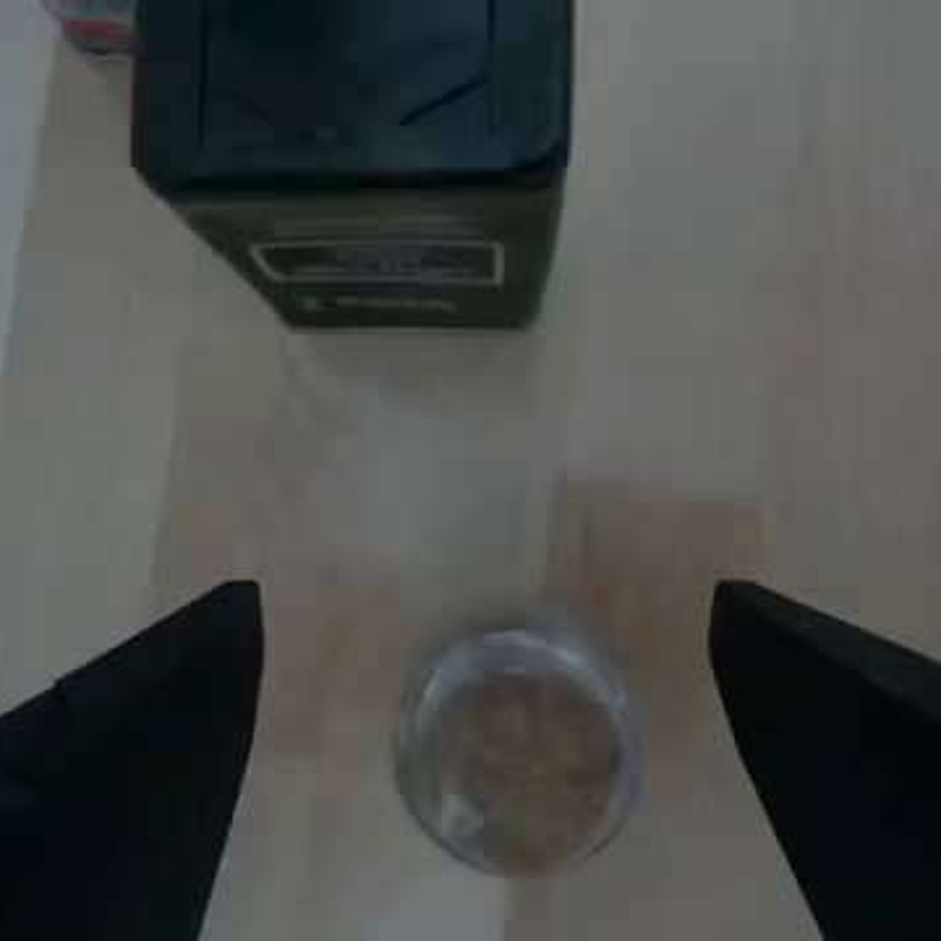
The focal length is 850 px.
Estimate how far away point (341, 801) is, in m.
0.189
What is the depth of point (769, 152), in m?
0.188
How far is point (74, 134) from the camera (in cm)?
20.5
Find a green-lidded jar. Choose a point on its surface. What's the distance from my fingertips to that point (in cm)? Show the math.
Where the fingertips would meet: pixel (493, 621), depth ≈ 10.9 cm
Green-lidded jar: pixel (351, 121), depth ≈ 10.9 cm
Forward = object depth - fingertip depth = 10.9 - 10.9 = 0.0 cm
Right of the fingertips ≈ -1.8 cm
Down from the fingertips ≈ -6.4 cm
Distance = √(forward² + right² + down²) = √(0.0² + (-1.8)² + (-6.4)²) = 6.6 cm
